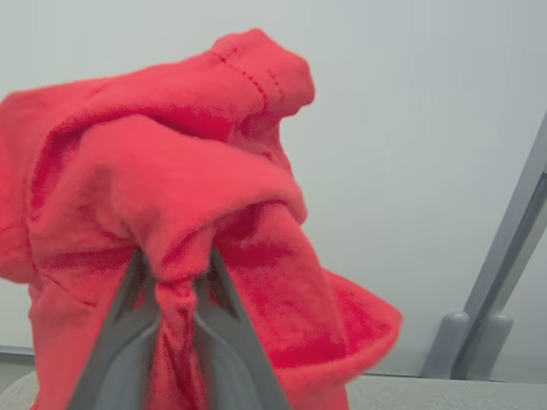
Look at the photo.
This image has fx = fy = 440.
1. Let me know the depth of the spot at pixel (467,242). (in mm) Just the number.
699
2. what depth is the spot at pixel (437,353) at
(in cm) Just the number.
80.2
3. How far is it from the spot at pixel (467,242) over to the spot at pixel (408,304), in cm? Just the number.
13.5
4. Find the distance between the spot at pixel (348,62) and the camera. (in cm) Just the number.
56.3
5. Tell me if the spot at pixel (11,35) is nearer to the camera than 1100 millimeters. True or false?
true
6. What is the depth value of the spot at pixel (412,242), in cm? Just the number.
69.5
